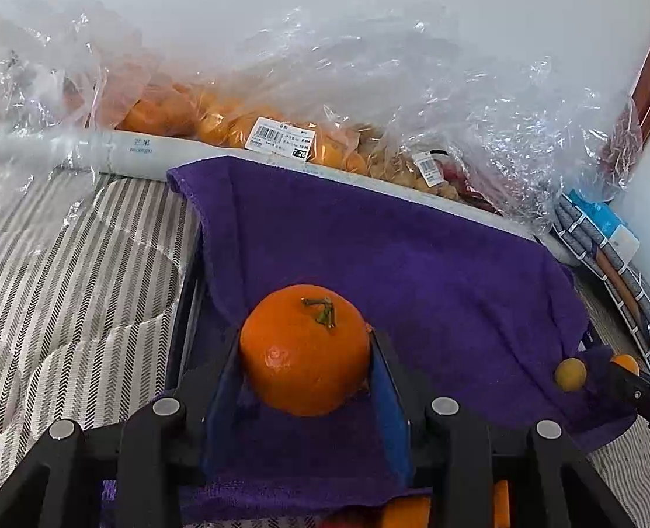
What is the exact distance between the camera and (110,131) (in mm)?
218

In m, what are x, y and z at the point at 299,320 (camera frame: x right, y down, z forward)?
(-0.007, 0.017, 0.106)

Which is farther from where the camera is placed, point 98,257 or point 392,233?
point 392,233

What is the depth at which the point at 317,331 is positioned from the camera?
0.342 feet

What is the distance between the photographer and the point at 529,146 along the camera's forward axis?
0.34 metres

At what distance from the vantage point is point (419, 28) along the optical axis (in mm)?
331

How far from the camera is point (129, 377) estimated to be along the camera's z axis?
14.5 cm

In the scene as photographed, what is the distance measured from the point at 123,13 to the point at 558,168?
0.49 m

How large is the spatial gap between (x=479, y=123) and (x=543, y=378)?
0.29 meters

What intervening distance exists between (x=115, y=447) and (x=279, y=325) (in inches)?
2.28

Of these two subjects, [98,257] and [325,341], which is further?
[98,257]

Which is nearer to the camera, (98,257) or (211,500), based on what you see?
(211,500)

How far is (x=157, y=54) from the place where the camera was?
297 mm

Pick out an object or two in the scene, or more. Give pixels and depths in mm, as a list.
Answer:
- small yellow fruit [570,373]: 210 mm
- striped bedspread [17,308]: 138 mm
- purple towel [416,267]: 271 mm
- round orange tangerine [303,348]: 101 mm

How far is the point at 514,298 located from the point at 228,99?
0.32 meters

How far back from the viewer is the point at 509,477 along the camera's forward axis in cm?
6.7

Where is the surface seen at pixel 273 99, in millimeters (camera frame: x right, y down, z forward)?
(-50, -162, 324)

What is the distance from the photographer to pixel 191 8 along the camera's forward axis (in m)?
0.28
